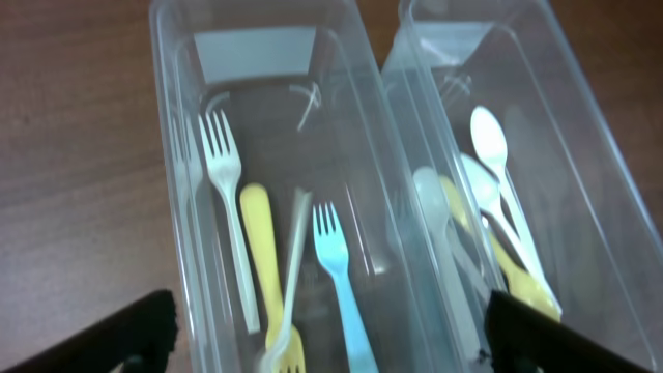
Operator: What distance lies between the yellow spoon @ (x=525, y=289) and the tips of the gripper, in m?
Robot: 0.26
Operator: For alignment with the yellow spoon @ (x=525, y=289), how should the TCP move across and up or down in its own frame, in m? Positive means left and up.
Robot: [-0.17, -0.13]
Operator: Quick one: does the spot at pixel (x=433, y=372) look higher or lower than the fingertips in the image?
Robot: lower
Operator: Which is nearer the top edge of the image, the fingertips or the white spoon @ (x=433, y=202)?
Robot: the white spoon @ (x=433, y=202)
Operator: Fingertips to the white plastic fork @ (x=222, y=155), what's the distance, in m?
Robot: 0.21
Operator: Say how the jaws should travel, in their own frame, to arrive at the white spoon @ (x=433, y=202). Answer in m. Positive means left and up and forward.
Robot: [-0.09, -0.07, 0.19]
